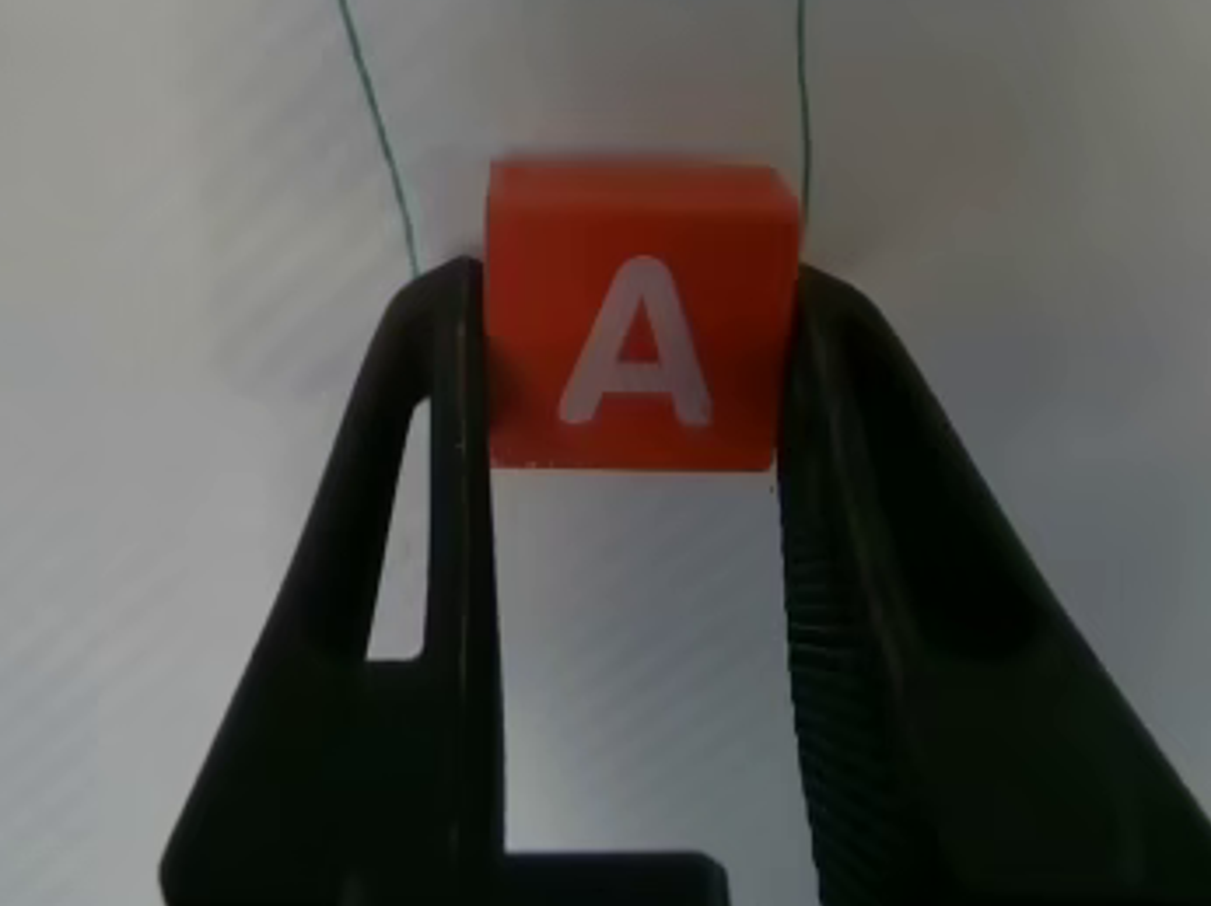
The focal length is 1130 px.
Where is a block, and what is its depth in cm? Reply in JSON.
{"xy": [635, 246], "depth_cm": 10.8}
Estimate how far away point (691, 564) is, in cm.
14.4
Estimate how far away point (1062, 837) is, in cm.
6.6
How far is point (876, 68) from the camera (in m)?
0.12
